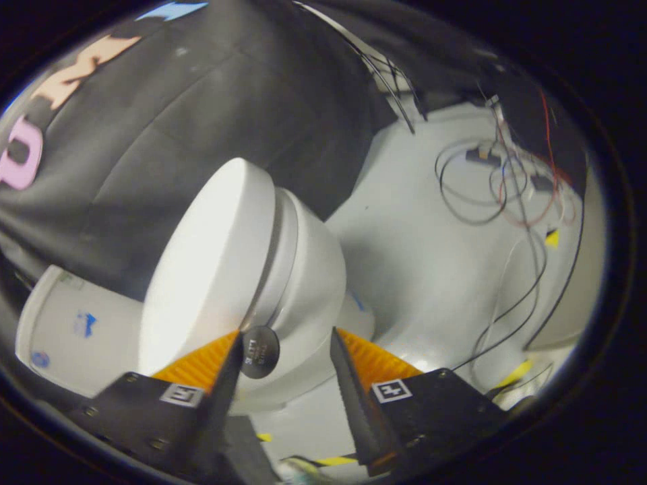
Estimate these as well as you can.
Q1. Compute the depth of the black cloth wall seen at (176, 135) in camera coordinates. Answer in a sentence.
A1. The black cloth wall seen at (176, 135) is at a depth of 42.2 cm.

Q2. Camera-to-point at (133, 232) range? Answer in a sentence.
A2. The depth at the point at (133, 232) is 49.8 cm.

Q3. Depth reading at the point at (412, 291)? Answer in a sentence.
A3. Relative to the camera, the point at (412, 291) sits at a depth of 40.8 cm.

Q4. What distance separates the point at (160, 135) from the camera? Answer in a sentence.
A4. Relative to the camera, the point at (160, 135) sits at a depth of 39.8 cm.

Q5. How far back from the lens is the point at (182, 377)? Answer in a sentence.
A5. Measured from the camera, the point at (182, 377) is 6.3 cm away.

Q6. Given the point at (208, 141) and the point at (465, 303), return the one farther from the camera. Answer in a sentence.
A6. Measured from the camera, the farther of the point at (208, 141) and the point at (465, 303) is the point at (208, 141).

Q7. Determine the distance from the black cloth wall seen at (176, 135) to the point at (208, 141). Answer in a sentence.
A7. The real-world distance between the black cloth wall seen at (176, 135) and the point at (208, 141) is approximately 9.6 cm.

